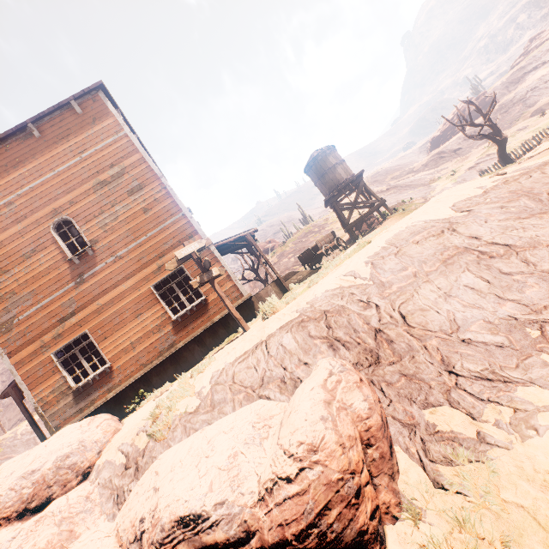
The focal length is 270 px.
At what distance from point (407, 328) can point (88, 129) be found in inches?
512

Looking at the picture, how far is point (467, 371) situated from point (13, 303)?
43.3ft

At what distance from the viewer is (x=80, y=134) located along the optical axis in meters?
10.6

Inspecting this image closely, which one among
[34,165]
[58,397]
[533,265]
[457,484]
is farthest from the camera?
[34,165]

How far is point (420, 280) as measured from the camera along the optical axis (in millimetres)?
4676

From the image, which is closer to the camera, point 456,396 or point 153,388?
point 456,396

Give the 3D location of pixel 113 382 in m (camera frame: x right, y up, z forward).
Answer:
(-5.63, -3.77, 9.60)

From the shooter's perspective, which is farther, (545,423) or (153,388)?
(153,388)

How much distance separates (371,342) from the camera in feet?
14.2

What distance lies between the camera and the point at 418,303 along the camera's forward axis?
4438 millimetres

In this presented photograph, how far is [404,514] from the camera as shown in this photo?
2.91 metres

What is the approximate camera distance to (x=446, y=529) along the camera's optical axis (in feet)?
8.67

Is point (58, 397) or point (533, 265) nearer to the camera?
point (533, 265)

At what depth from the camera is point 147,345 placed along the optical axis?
387 inches

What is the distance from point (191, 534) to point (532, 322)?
189 inches

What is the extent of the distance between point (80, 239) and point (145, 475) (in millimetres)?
14291

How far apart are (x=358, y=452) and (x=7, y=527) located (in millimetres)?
5755

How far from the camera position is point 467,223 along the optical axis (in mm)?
5008

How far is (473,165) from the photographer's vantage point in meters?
29.6

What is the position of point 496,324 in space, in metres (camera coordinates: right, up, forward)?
(3.05, -0.69, 3.77)

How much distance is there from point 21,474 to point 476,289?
828cm

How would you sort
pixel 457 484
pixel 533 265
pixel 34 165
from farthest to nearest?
pixel 34 165
pixel 533 265
pixel 457 484

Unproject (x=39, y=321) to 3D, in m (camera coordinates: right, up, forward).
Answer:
(-8.29, -1.65, 9.66)
